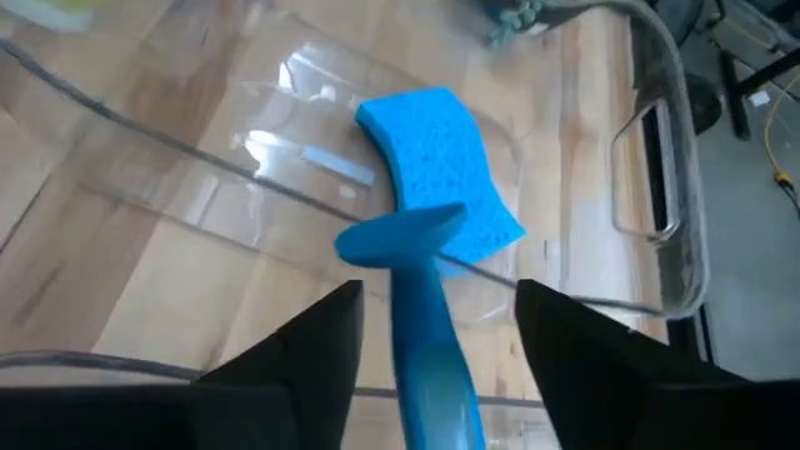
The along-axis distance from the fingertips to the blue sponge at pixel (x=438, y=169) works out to 13 centimeters.
